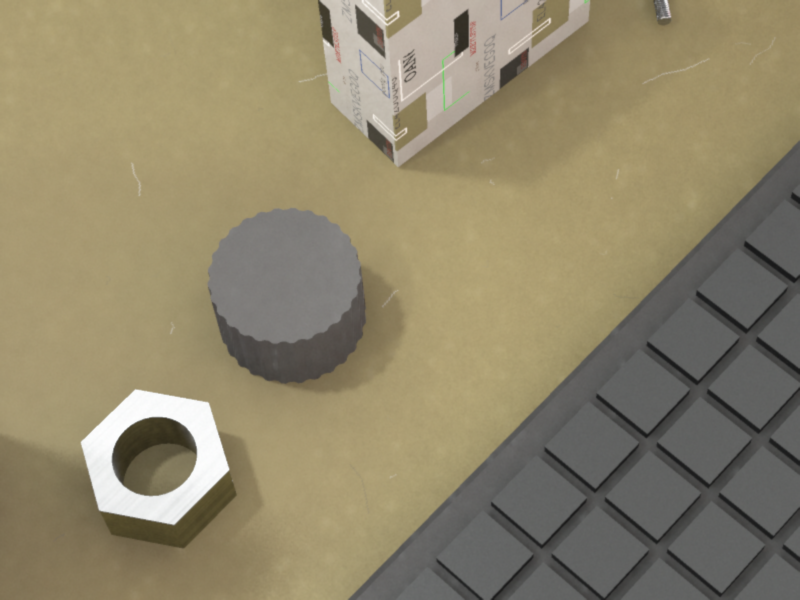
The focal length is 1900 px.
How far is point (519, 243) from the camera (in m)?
0.498
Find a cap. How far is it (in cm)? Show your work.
Position in the image: (288, 295)
Edges: (269, 212), (308, 379)
Apparent size = sqrt((308 - 269)^2 + (379 - 212)^2) = 171 px
Actual size ≈ 4.3 cm
Depth = focal length * actual size / apparent size = 1900 * 4.3 / 171 = 47.8 cm
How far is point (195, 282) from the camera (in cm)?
49.7
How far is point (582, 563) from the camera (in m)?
0.440
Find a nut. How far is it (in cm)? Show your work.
Position in the image: (141, 433)
Edges: (134, 391), (181, 547)
Apparent size = sqrt((181 - 134)^2 + (547 - 391)^2) = 163 px
Actual size ≈ 4.0 cm
Depth = focal length * actual size / apparent size = 1900 * 4.0 / 163 = 46.6 cm
